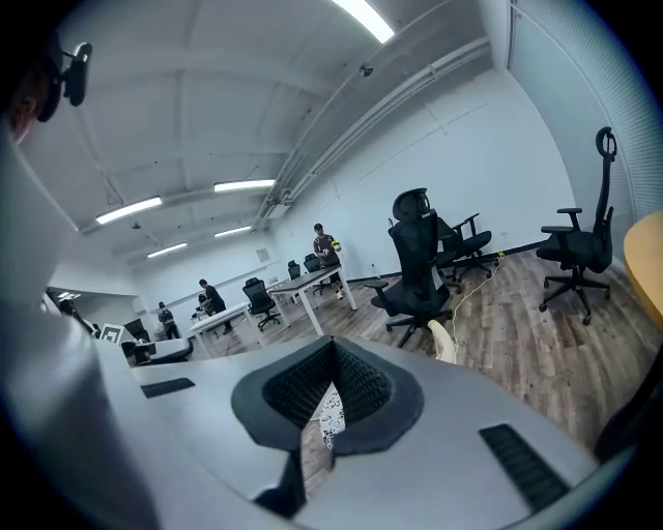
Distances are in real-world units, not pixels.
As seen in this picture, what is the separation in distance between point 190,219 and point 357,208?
16.520 ft

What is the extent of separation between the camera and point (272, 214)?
5.149m

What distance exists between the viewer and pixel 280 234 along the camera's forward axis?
20.673 ft

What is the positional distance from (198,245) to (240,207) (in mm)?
2337

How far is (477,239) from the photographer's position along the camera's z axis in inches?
63.11

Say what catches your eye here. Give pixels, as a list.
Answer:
- cushion (329, 415)

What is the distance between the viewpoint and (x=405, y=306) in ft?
3.374

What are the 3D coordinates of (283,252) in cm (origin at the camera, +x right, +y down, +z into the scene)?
(-203.5, -21.3, 652.8)

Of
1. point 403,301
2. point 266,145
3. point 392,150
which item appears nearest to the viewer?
point 403,301

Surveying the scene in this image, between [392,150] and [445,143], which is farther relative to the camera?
[392,150]

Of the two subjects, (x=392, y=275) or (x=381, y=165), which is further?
(x=392, y=275)

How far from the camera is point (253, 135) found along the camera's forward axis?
2553mm

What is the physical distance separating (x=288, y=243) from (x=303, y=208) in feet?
5.958

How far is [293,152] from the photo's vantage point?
2.750m

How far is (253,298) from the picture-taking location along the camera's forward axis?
10.744 ft

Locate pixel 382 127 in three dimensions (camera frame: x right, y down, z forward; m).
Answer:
(0.947, -2.371, 2.325)

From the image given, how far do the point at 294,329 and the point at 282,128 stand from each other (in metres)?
4.018

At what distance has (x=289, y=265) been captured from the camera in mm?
4931
